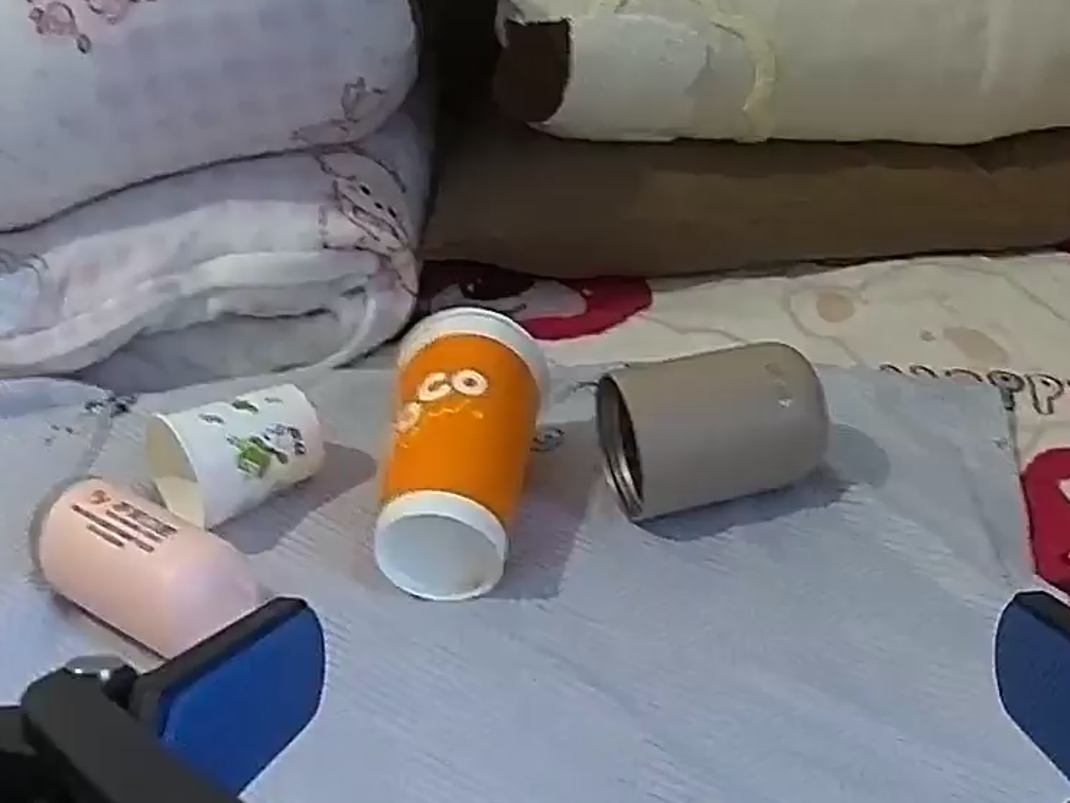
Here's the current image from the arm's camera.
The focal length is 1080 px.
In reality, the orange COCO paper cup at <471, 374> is 6.7 cm wide.
